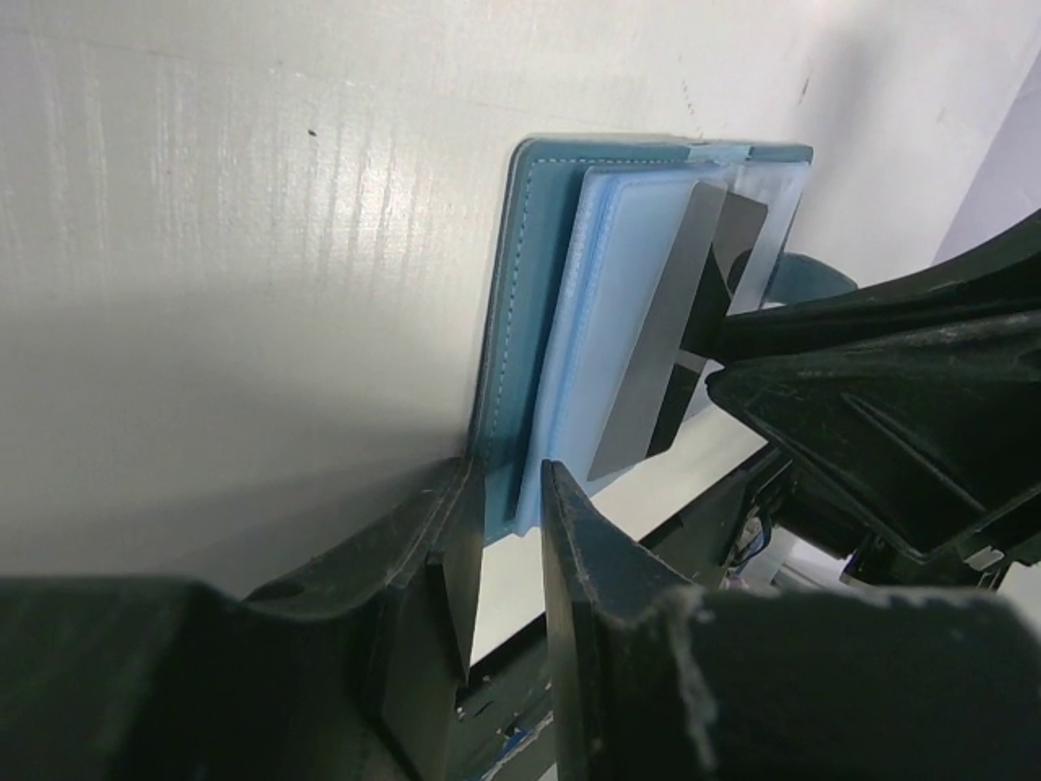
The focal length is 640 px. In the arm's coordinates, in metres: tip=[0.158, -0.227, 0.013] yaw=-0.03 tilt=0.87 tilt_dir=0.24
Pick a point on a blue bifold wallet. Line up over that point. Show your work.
Blue bifold wallet: pixel (638, 239)
Going straight down, the gripper lands at: (495, 457)
Error right in the image ≈ 0.040 m
Error up in the image ≈ 0.044 m
Image right, in the arm's axes = (cos(yaw), sin(yaw)) = (cos(-0.03), sin(-0.03)) = (1.000, -0.030)
Image up, in the arm's axes = (-sin(yaw), cos(yaw)) = (0.030, 1.000)
Move = error right × image right + error up × image up = 0.040 × (1.000, -0.030) + 0.044 × (0.030, 1.000) = (0.041, 0.043) m
New position = tip + move = (0.158, -0.227) + (0.041, 0.043) = (0.199, -0.184) m
Length of the move = √(0.041² + 0.043²) = 0.059 m
Already lined up (within 0.02 m)? 0.059 ≥ 0.02, so no
